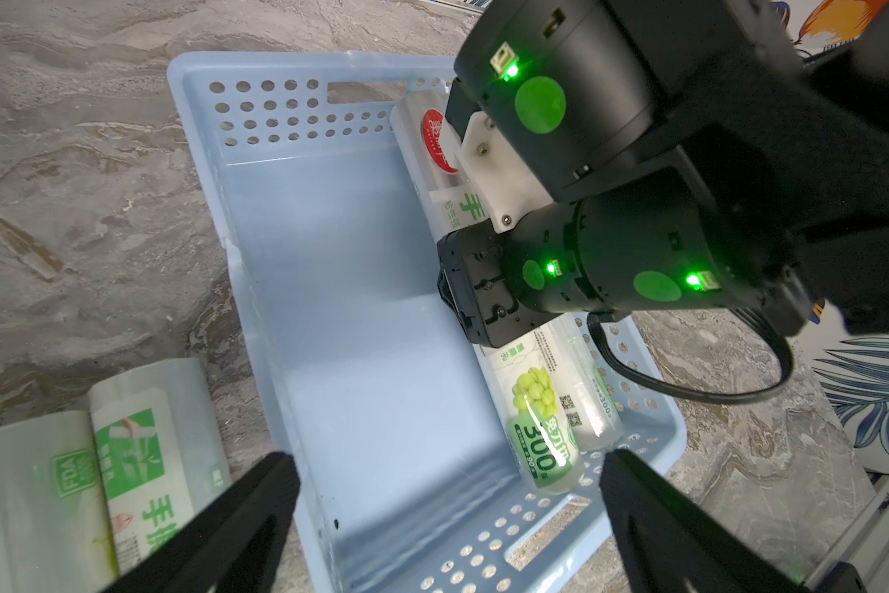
> can u tell if the basket at <416, 511> is left or right of gripper
left
> how far left right up down to get on the plastic wrap roll at <63, 551>
[mm] Leave out the unit. Positive means right and up.
(-167, -74)
> How deep is the basket at <416, 511> relative to the fingertips, in the gripper's pointing direction? [mm] Leave out the unit.
82
> What's the approach-axis offset to the plastic wrap roll at <63, 551> from the fingertips? [mm] Leave out the unit.
18
